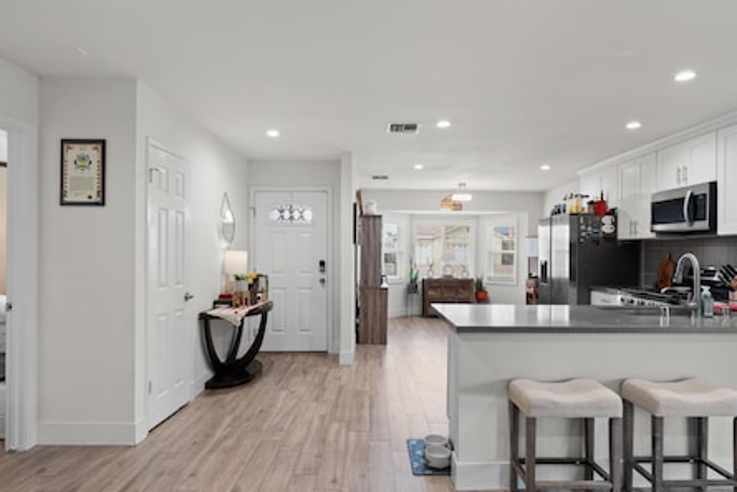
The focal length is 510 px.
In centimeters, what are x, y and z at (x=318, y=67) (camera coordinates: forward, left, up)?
(313, 30, 109)

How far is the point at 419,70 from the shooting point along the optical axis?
318 centimetres

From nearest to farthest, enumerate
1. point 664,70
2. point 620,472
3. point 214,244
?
point 620,472 < point 664,70 < point 214,244

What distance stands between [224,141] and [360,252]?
2743 millimetres

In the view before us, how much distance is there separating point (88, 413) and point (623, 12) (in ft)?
12.9

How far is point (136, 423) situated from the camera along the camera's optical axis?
3481 millimetres

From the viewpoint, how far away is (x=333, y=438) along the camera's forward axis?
356 cm

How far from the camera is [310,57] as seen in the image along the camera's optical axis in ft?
9.77

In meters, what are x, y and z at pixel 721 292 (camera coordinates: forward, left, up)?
(4.52, -3.16, -0.42)

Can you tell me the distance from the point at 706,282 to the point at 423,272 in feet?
19.8

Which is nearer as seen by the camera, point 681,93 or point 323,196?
point 681,93

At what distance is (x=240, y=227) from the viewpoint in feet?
20.0

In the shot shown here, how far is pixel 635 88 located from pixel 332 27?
2.20m

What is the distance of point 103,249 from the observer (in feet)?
11.4

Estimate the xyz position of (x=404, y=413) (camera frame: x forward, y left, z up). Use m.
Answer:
(4.11, -0.29, -1.35)

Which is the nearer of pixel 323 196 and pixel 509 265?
pixel 323 196

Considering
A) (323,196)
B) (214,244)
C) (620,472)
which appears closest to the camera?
(620,472)

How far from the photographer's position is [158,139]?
379cm

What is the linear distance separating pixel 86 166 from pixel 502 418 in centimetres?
309

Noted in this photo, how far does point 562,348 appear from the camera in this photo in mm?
2850

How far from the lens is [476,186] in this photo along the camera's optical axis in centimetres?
859

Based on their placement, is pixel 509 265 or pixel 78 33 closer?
pixel 78 33

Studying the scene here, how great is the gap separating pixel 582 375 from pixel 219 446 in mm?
2348
